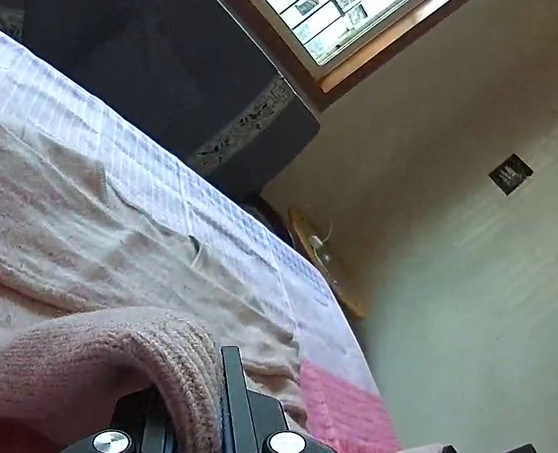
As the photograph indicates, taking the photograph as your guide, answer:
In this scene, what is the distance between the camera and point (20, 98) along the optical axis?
1.291 feet

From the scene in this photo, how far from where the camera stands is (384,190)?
2.200 m

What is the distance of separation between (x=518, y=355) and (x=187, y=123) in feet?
5.029

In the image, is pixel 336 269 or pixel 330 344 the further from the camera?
pixel 336 269

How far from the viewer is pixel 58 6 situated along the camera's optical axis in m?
1.009

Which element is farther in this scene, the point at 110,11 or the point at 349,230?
the point at 349,230

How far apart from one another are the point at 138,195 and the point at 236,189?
1.141 meters

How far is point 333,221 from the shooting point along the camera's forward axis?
2.220 m

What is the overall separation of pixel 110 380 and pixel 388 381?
184.0cm

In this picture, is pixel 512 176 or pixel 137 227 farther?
pixel 512 176

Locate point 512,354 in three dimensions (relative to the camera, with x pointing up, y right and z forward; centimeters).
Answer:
(-48.7, 96.3, 152.9)

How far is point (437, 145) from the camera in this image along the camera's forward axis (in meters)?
2.157

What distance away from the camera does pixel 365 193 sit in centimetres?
220.4

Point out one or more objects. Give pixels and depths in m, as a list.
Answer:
- sweater (23, 275): 0.254 m

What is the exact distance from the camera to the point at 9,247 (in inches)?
10.02

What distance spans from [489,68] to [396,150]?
672mm

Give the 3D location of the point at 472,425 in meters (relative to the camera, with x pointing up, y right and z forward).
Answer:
(-0.754, 0.797, 1.474)

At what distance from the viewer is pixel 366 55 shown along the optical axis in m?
1.738
